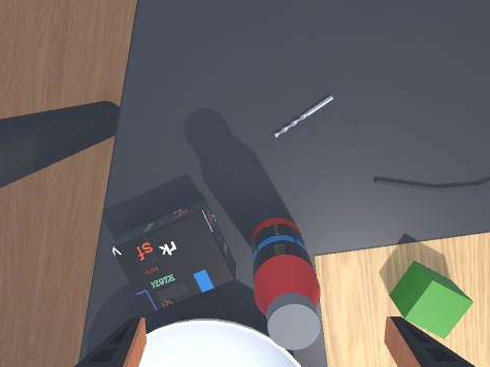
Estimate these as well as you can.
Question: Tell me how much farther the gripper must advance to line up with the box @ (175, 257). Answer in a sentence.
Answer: Along the gripper's pointing direction, the box @ (175, 257) lies ahead of the fingertips by 17.5 cm.

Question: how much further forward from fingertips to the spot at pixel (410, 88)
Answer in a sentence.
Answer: The axial distance from the jaws to the spot at pixel (410, 88) is 20.7 cm.

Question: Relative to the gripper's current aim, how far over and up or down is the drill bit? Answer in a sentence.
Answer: The end effector points straight at the drill bit after shifting 4.4 cm right and 6.1 cm up.

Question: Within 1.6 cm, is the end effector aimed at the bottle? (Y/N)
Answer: N

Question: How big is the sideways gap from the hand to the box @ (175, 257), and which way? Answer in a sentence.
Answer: The lateral offset of the box @ (175, 257) from the gripper fingertips is 5.9 cm left.

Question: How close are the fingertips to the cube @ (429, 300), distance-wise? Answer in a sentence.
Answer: From the fingertips, the distance to the cube @ (429, 300) comes to 23.2 cm.

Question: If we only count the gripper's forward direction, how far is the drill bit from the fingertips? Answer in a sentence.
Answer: The approach depth from the fingertips to the drill bit is about 20.5 cm.

